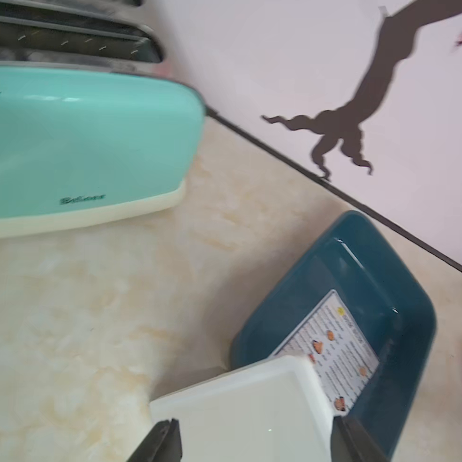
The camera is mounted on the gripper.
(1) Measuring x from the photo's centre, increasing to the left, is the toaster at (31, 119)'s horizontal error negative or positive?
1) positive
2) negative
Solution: 1
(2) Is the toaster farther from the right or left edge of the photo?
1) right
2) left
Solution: 1
